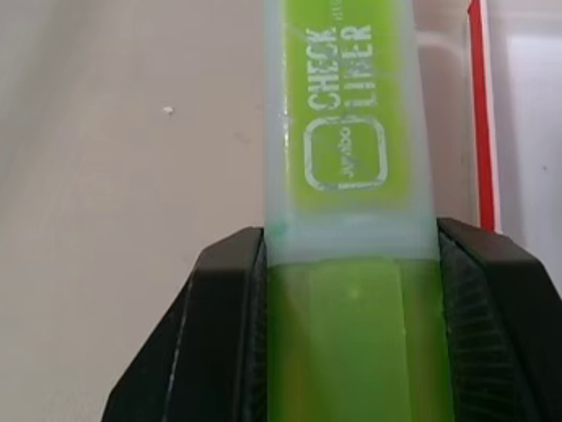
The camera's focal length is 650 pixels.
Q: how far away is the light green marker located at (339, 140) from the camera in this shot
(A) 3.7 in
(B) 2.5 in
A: (A) 3.7 in
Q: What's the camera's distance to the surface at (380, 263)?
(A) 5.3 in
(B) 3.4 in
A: (B) 3.4 in
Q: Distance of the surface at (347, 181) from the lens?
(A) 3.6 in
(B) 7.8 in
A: (A) 3.6 in
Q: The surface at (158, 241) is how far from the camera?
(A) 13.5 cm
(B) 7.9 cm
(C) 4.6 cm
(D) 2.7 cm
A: (A) 13.5 cm
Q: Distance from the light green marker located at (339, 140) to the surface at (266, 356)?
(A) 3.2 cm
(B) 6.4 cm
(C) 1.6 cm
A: (A) 3.2 cm
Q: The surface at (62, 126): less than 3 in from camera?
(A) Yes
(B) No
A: (B) No
